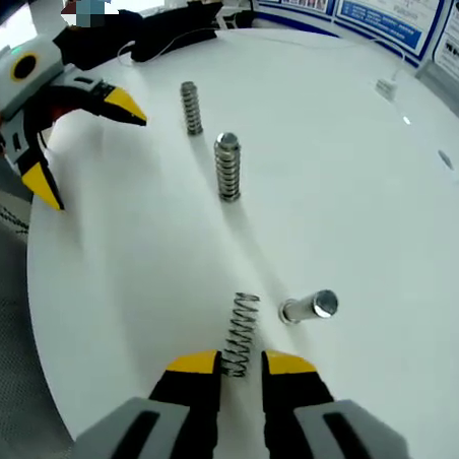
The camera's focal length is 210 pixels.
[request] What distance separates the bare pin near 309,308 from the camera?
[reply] approximately 8.2 centimetres
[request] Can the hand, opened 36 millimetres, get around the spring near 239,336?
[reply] yes
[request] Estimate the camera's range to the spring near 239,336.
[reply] approximately 12.5 centimetres
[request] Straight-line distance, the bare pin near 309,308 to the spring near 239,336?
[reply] approximately 6.0 centimetres
